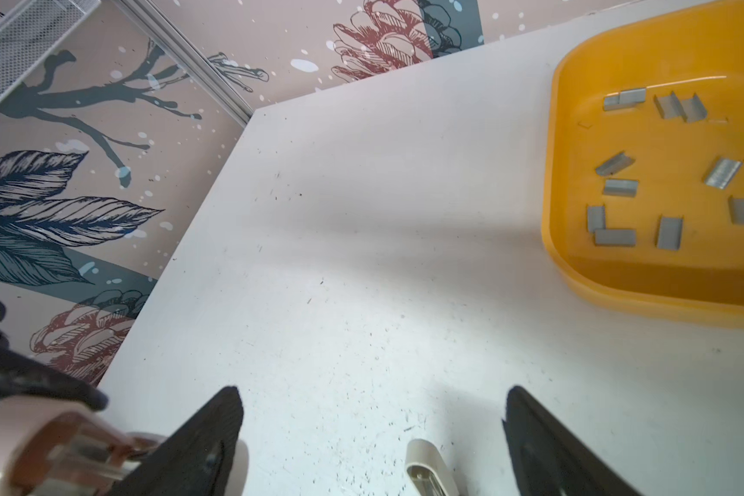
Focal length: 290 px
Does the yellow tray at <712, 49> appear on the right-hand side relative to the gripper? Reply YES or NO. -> YES
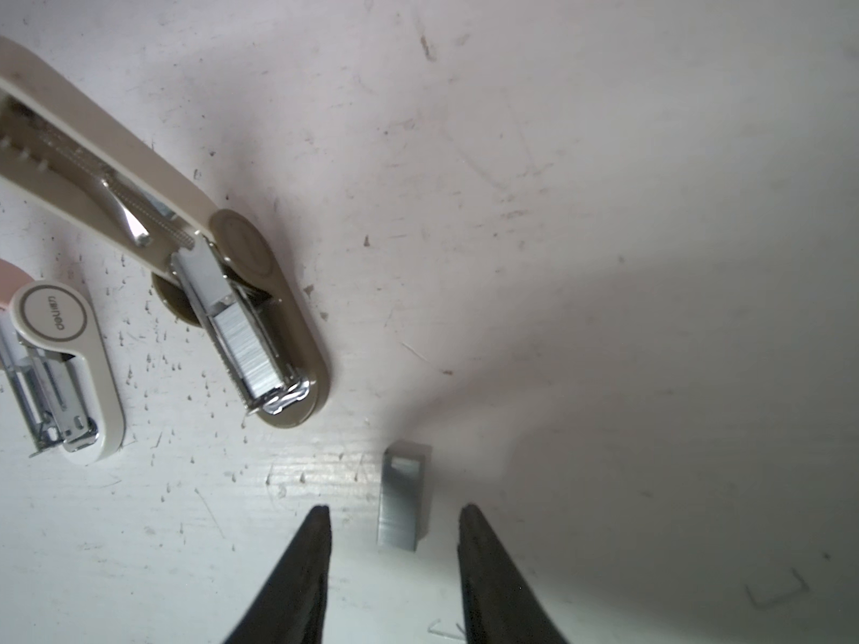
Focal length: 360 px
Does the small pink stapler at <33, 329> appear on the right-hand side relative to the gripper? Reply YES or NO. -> NO
